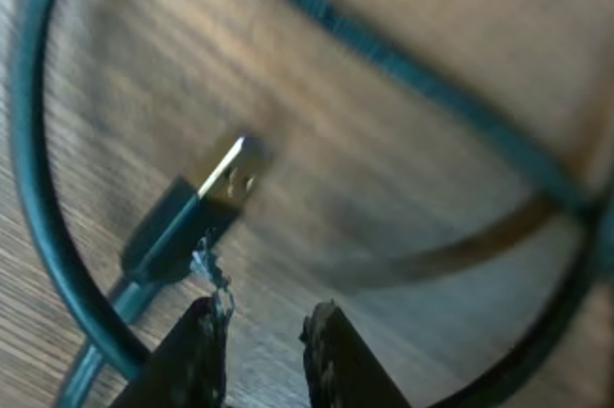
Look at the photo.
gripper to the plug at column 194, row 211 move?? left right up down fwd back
1.4 centimeters to the left, 0.5 centimeters up and 2.5 centimeters forward to get there.
